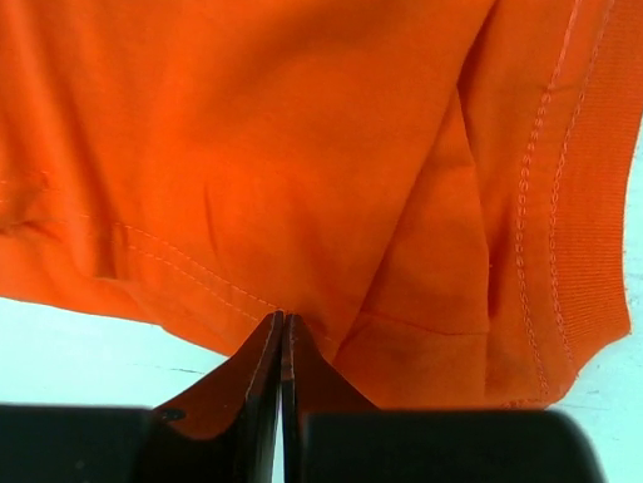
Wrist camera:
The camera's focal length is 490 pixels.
What's the depth of the surface at (x=31, y=57) in this frame in centimeters? No need to be exact.
=> I'd estimate 14 cm.
Which one is farther, camera-wise: the surface at (x=341, y=141) or the surface at (x=64, y=437)?
=> the surface at (x=341, y=141)
Looking at this photo, what's the depth of the surface at (x=226, y=264) in centimeters? No need to be exact.
=> That's 16 cm.
How far away from the viewer does the surface at (x=308, y=141) sit in centimeters? No need to be exact.
=> Close to 14 cm.
Tell me how far into the scene the surface at (x=402, y=1) sits, measured from the camera. Give it in centimeters. No need to be exact.
=> I'd say 13 cm.
What's the depth of the surface at (x=38, y=70) in this frame in centimeters? No need to be exact.
=> The camera is 15 cm from the surface at (x=38, y=70).
